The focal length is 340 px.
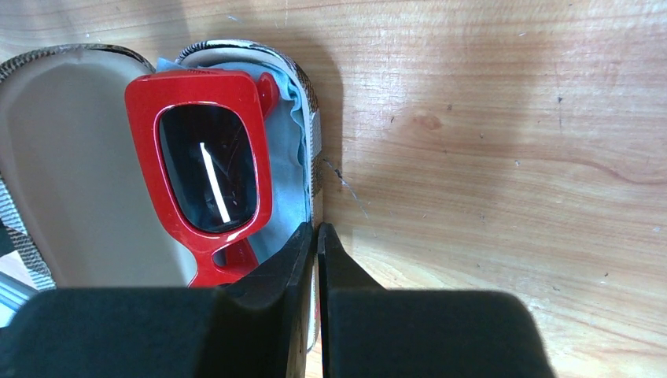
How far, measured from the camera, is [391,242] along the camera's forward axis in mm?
143

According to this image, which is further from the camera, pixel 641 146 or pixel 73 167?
pixel 73 167

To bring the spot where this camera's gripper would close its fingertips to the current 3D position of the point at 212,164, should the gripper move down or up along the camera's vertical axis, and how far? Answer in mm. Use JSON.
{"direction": "up", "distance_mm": 28}

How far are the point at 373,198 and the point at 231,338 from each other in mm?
103

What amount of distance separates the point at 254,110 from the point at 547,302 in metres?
0.125

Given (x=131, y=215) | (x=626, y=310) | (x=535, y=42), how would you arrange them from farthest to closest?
1. (x=131, y=215)
2. (x=626, y=310)
3. (x=535, y=42)

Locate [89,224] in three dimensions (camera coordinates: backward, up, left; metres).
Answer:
(-0.125, -0.014, 0.090)

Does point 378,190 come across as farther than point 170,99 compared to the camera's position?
Yes

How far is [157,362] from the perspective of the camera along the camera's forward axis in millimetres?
29

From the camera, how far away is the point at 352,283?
8.2cm

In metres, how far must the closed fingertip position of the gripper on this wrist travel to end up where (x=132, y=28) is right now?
0.124

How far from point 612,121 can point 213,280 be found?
0.485 ft

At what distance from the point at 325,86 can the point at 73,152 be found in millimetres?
92

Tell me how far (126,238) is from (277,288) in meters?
0.091

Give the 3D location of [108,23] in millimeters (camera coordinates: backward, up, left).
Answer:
(-157, 77, 104)

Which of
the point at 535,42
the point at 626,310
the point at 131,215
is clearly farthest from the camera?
the point at 131,215

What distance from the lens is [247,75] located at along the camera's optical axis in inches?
4.26

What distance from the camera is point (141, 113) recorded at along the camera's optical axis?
0.115m

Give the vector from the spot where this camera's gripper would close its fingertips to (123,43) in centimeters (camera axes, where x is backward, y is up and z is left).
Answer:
(-1.1, 8.8, 9.3)

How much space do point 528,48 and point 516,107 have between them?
16mm

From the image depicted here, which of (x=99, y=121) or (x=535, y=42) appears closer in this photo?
(x=535, y=42)

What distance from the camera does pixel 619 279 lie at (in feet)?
0.353

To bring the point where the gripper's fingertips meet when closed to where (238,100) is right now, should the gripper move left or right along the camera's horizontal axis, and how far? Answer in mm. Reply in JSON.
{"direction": "left", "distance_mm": 24}

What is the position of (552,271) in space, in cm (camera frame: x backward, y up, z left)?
(-11.6, -2.9, -7.7)

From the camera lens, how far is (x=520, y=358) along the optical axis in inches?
1.15

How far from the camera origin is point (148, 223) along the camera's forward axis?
0.459 ft

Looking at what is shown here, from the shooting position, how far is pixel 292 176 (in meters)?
0.133
